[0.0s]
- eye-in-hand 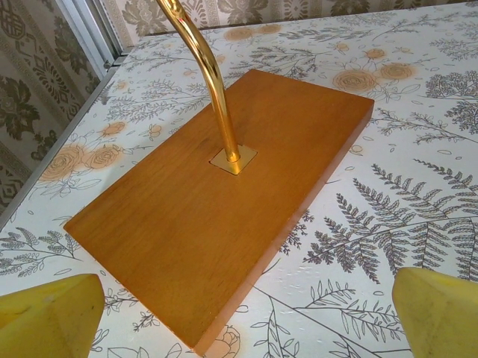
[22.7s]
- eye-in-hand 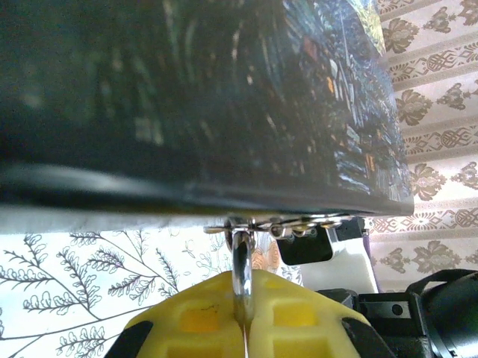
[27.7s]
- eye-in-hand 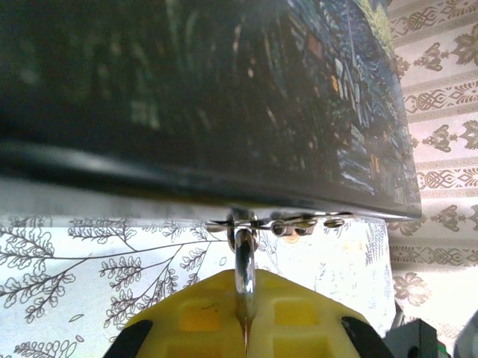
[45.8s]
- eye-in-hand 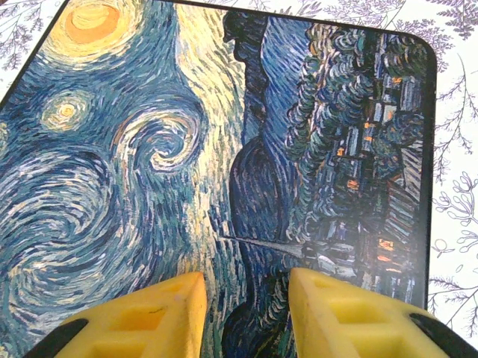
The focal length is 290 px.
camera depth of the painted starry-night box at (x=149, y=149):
120 millimetres
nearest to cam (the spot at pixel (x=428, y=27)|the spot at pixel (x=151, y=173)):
the spot at pixel (x=151, y=173)
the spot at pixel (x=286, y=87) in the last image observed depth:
127 millimetres
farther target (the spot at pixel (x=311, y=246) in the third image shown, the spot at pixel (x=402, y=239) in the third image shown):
the spot at pixel (x=402, y=239) in the third image shown
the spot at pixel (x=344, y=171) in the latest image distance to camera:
112 millimetres
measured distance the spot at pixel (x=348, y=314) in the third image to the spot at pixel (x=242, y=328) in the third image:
24 millimetres
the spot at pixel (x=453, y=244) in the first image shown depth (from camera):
161 millimetres
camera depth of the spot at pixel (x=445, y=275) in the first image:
83 millimetres
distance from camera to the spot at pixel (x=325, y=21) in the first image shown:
371 millimetres
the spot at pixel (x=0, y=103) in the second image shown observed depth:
25 millimetres
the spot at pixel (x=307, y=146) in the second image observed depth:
62 millimetres
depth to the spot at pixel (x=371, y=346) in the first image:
136 millimetres
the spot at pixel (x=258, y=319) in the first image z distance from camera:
151 millimetres
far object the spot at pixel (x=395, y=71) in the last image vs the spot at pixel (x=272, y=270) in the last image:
the spot at pixel (x=395, y=71) in the last image
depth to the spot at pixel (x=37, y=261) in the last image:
99 millimetres
